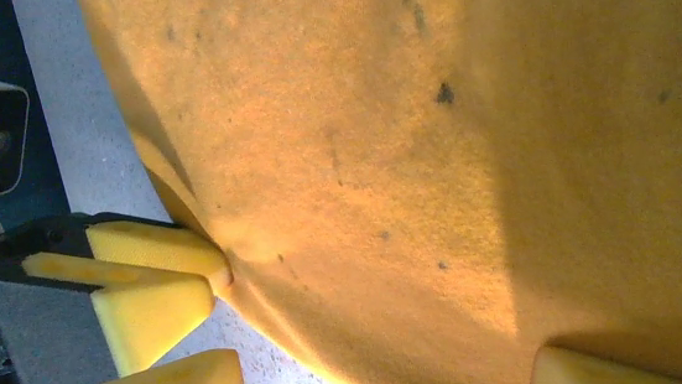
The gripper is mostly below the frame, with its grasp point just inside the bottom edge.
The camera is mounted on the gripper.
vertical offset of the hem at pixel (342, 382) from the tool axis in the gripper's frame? 4.0 centimeters down
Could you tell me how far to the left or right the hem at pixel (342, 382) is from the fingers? 1.3 centimeters to the left
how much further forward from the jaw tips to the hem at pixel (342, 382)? 3.4 centimeters
